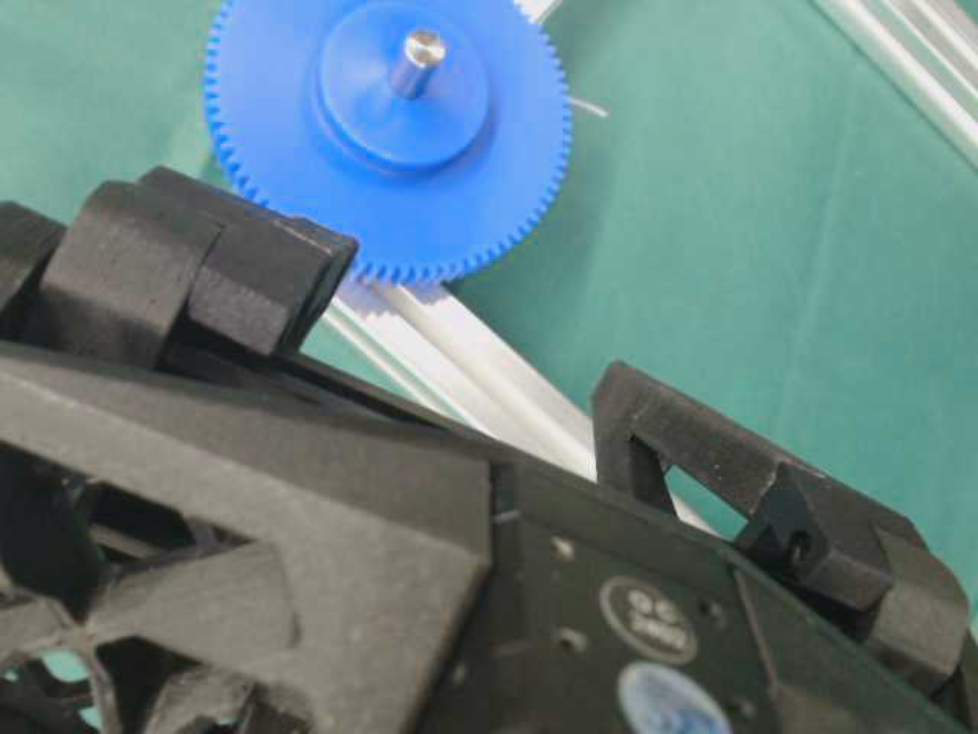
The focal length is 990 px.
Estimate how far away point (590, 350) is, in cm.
35.0
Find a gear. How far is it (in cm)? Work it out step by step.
Position in the image: (460, 184)
Opposite edges: (213, 142), (570, 142)
Apparent size = 570 - 213 = 357 px
Real size: about 11.6 cm
Distance from the camera = focal length * real size / apparent size = 990 * 11.6 / 357 = 32.2 cm
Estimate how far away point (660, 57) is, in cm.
37.5
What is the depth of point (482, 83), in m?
0.31
